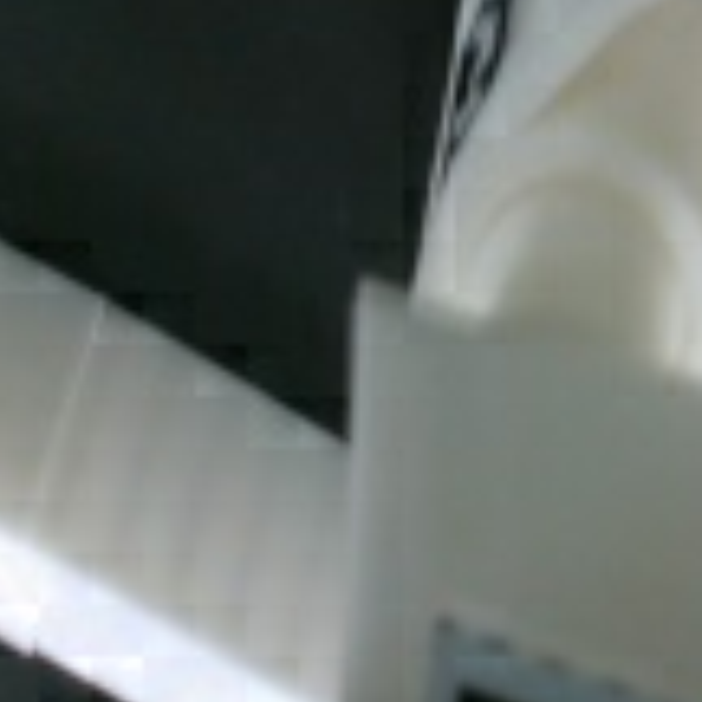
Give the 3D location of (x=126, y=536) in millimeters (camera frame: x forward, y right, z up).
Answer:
(174, -36, -17)

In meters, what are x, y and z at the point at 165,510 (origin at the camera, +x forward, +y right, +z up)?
(0.176, -0.031, -0.015)

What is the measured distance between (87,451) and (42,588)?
0.047 feet

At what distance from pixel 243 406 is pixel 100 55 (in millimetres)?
43

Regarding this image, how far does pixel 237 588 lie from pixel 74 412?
0.107ft

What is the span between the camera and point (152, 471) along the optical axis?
0.587 feet

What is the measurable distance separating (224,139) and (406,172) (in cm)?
3.0

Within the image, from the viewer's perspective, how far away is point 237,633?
17.1 centimetres

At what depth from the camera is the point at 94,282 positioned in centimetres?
18.9

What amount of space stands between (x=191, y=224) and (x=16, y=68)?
30 millimetres

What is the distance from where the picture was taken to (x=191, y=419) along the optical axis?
184 millimetres

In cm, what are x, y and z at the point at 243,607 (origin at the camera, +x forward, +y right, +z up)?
(17.2, -1.7, -2.4)

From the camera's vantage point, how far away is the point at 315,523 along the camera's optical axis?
0.592ft

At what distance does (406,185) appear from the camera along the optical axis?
0.156 metres

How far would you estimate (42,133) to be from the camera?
0.577 ft

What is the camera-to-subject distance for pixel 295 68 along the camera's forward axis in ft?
0.503

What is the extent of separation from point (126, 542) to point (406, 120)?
0.062m

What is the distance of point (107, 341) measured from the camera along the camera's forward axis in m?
0.186
